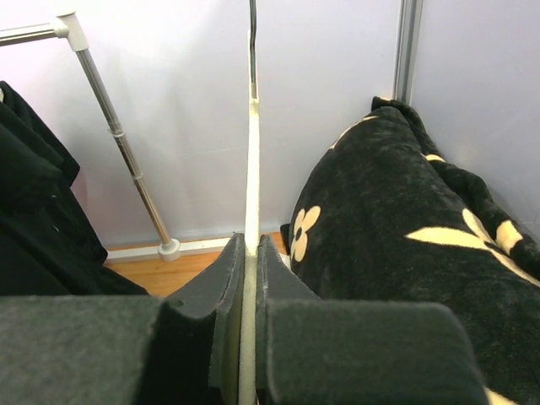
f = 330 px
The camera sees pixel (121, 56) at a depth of 68 centimeters.
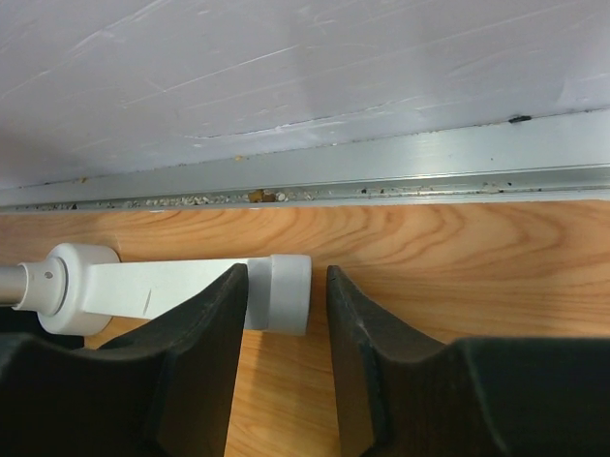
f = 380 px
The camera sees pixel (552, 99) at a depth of 13 centimeters.
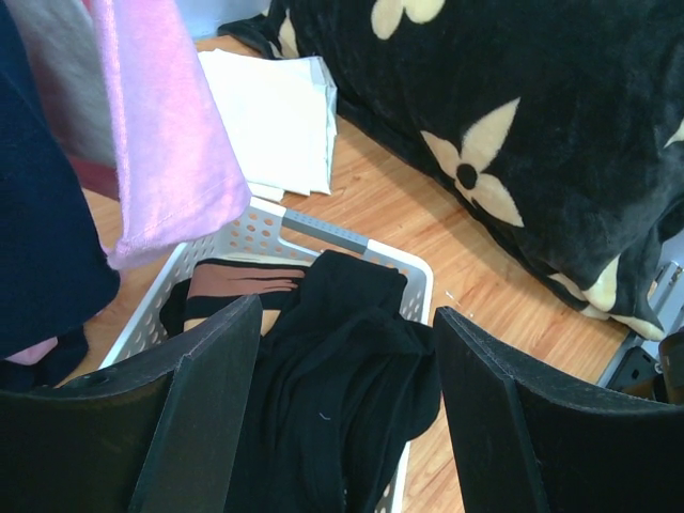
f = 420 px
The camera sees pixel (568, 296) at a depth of 51 centimeters.
